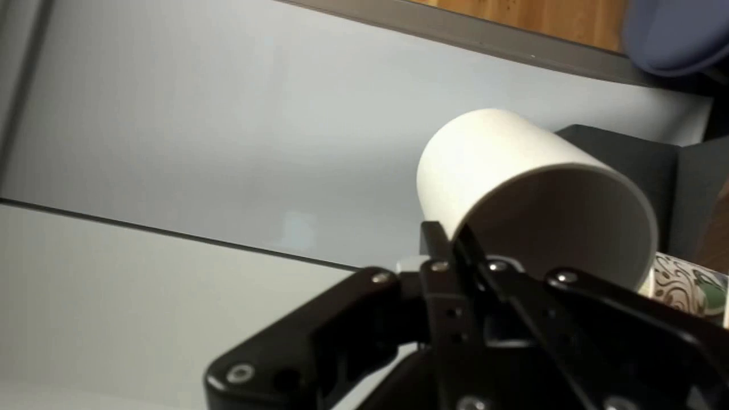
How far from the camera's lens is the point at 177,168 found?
1495 mm

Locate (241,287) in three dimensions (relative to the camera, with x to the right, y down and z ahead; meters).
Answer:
(-0.457, 0.297, 1.522)

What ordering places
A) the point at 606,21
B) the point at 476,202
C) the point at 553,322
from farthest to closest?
the point at 606,21, the point at 476,202, the point at 553,322

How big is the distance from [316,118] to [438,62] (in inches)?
19.56

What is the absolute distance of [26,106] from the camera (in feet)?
4.77

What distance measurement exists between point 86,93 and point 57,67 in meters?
0.13

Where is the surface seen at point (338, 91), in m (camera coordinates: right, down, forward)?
(-0.106, -0.420, 1.530)

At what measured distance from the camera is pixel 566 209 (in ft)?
0.69

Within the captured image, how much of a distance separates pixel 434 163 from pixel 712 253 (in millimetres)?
402

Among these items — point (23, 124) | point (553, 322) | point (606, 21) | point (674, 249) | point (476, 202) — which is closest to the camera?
point (553, 322)

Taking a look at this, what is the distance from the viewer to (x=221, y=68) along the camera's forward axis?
1.50m

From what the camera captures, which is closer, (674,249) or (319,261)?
(674,249)

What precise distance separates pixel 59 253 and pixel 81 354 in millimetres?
367

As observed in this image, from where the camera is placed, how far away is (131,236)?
149.8 cm

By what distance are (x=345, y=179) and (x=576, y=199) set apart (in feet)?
4.42

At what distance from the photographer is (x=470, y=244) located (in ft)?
0.48

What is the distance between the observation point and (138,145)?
4.870 feet

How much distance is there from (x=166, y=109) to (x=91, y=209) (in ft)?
1.46

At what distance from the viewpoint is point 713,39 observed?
119.8 cm

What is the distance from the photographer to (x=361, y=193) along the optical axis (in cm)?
153.7

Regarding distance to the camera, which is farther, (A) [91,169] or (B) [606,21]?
(B) [606,21]

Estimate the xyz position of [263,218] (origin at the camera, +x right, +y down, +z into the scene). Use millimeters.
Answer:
(-375, 43, 1515)
